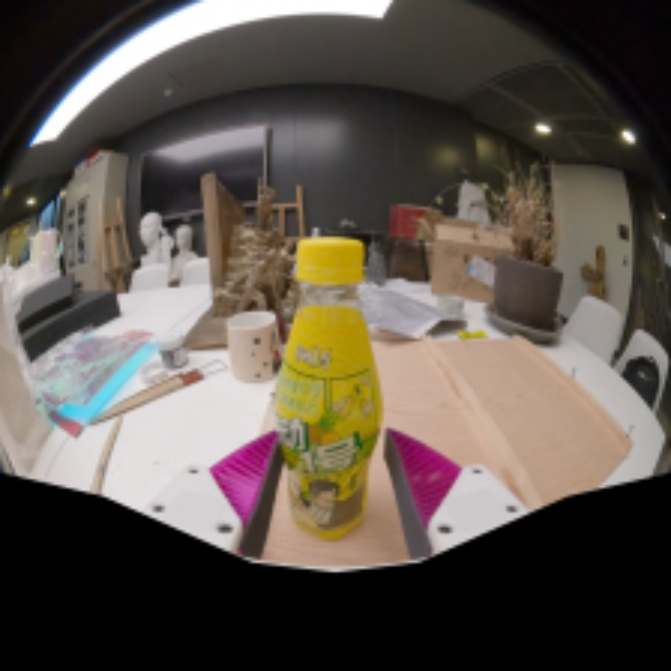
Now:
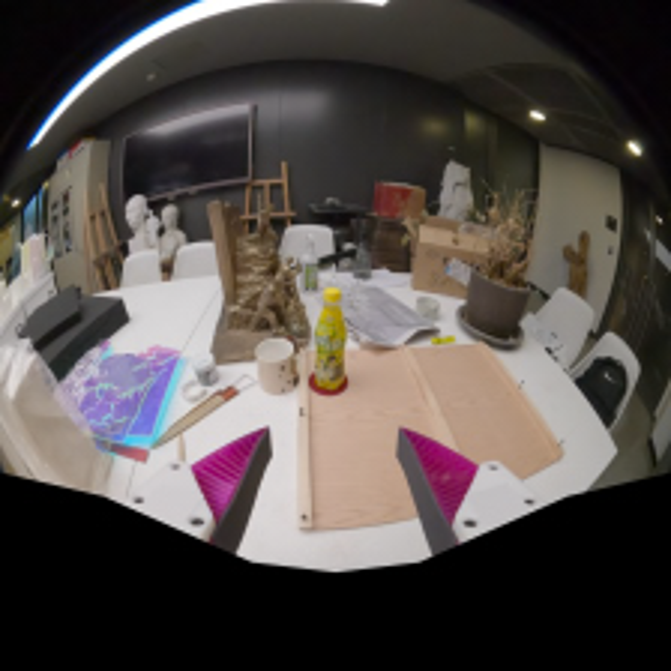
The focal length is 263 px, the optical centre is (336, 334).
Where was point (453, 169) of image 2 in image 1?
[468, 189]
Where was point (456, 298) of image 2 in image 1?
[482, 301]
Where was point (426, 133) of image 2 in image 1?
[440, 160]
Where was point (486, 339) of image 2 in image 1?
[522, 332]
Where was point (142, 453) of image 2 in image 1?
[76, 428]
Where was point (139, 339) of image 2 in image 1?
[120, 327]
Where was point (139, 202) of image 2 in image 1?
[154, 219]
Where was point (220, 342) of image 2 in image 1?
[199, 329]
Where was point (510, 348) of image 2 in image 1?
[550, 343]
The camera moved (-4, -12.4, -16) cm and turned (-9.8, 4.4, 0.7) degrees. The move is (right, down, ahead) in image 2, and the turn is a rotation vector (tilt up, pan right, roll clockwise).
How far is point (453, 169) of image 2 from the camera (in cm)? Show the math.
Match in image 1: (468, 189)
Lens distortion: too large to triangulate
Depth ≈ 193.4 cm
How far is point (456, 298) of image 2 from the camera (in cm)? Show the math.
Match in image 1: (482, 301)
Lens distortion: too large to triangulate
Depth ≈ 105.3 cm
